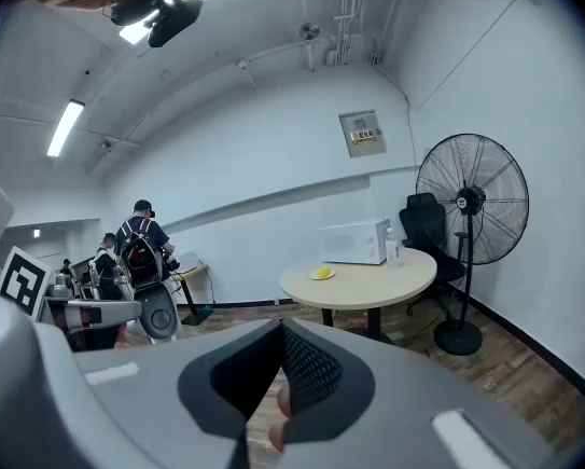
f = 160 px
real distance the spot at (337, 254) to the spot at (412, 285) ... 0.56 meters.
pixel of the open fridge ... No open fridge in view.
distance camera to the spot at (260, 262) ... 2.15 meters.
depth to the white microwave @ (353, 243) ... 1.01 meters.
